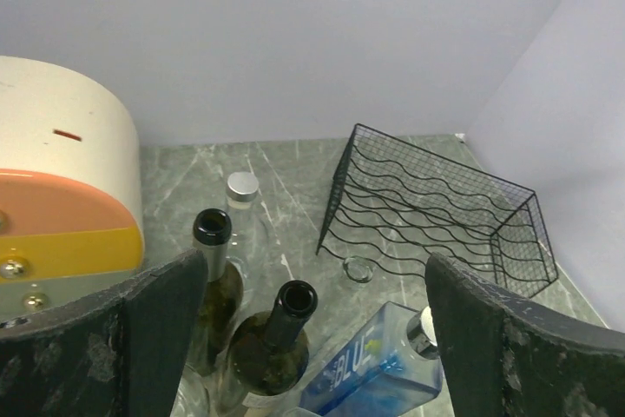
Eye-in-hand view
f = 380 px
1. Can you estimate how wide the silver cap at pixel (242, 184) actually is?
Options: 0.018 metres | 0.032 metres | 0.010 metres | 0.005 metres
0.032 metres
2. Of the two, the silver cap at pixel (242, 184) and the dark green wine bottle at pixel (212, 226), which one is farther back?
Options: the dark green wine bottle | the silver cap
the silver cap
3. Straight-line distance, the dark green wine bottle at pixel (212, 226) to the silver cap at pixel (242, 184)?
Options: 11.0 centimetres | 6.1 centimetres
11.0 centimetres
